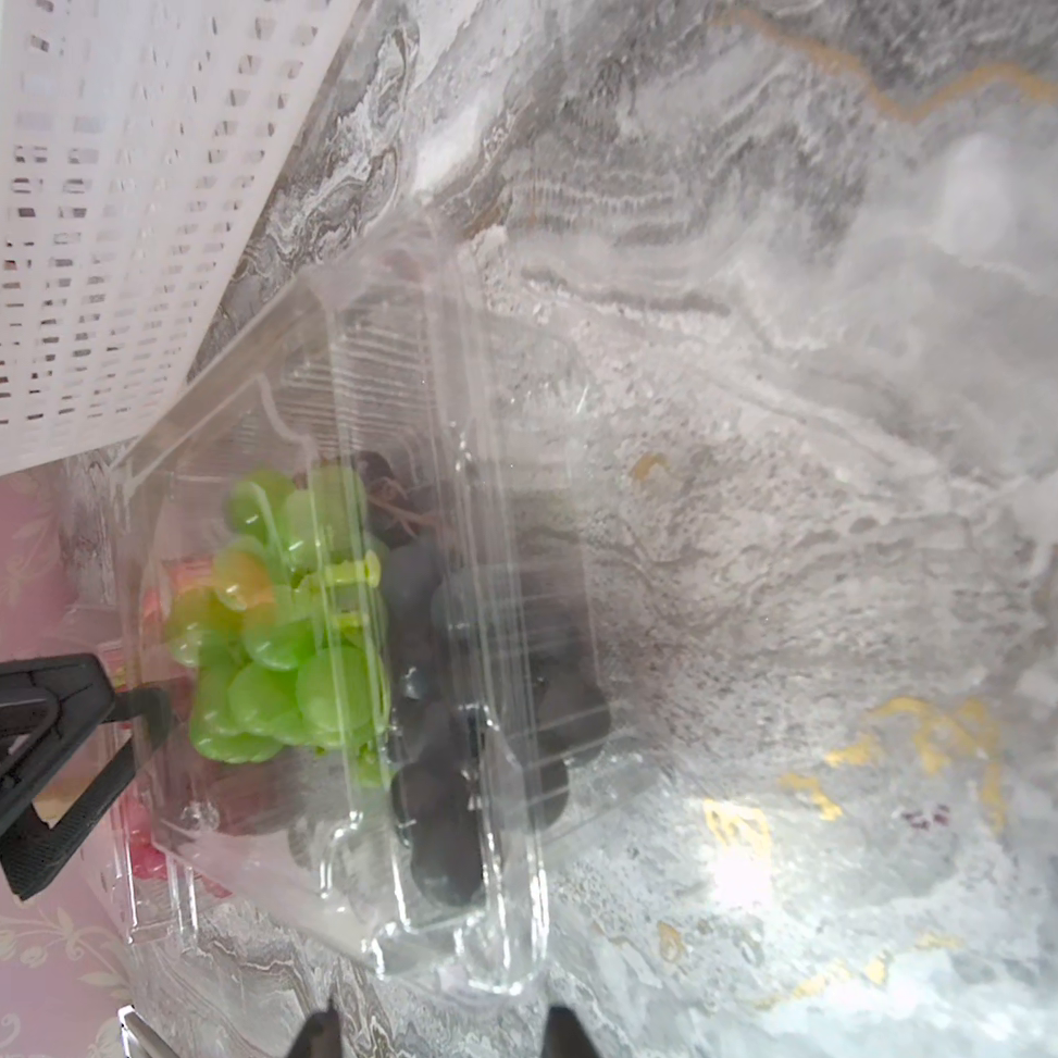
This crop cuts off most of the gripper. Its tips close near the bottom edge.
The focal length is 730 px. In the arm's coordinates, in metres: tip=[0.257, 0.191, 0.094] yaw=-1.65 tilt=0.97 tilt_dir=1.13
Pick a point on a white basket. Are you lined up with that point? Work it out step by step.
White basket: at (120, 114)
Where the gripper would land if lowered straight down: (783, 867)
Error right in the picture ~ -0.157 m
Error up in the picture ~ 0.163 m
Picture right, in the arm's axes = (cos(yaw), sin(yaw)) = (cos(-1.65), sin(-1.65)) = (-0.079, -0.997)
Picture up, in the arm's axes = (-sin(yaw), cos(yaw)) = (0.997, -0.079)
Move = error right * picture right + error up * picture up = -0.157 * (-0.079, -0.997) + 0.163 * (0.997, -0.079) = (0.175, 0.144) m
New position = tip + move = (0.257, 0.191) + (0.175, 0.144) = (0.432, 0.335) m
Distance to move = sqrt(0.175**2 + 0.144**2) = 0.227 m
Lined up (within 0.02 m)? 0.227 >= 0.02, so no
